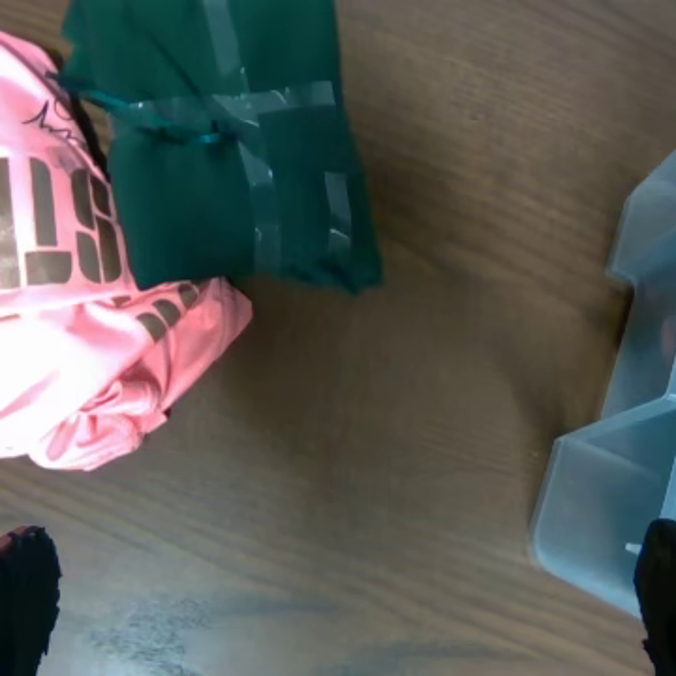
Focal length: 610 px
**Question:** In a vertically flipped version of this photo, is the dark green garment near (220, 218) on the right or left?
**Answer:** left

**Question:** Does a rightward nudge carry the dark green garment near (220, 218) away from the centre or toward the centre of the image?
**Answer:** toward the centre

